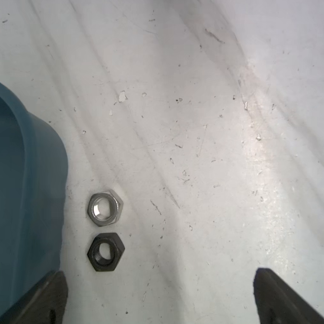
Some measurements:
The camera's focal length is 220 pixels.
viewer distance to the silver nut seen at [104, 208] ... 16.9 cm
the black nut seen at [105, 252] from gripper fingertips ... 8.0 cm
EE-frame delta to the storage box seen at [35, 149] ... left: 5.9 cm, up: 4.1 cm and forward: 3.8 cm
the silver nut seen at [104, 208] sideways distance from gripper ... left: 3.6 cm
